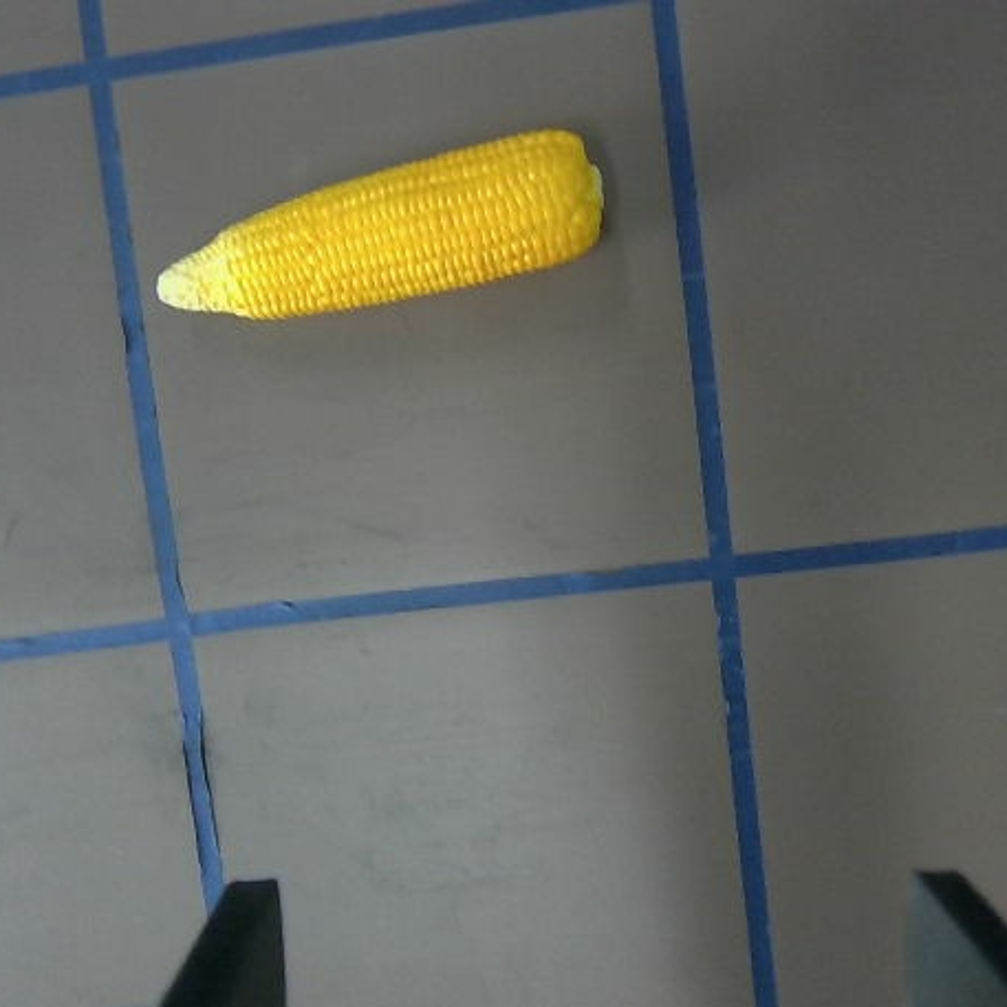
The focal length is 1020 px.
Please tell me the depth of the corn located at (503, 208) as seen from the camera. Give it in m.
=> 0.380 m from the camera.
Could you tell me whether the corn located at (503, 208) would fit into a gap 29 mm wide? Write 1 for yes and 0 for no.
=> 0
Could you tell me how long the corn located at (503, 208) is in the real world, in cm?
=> 18.2 cm end to end.
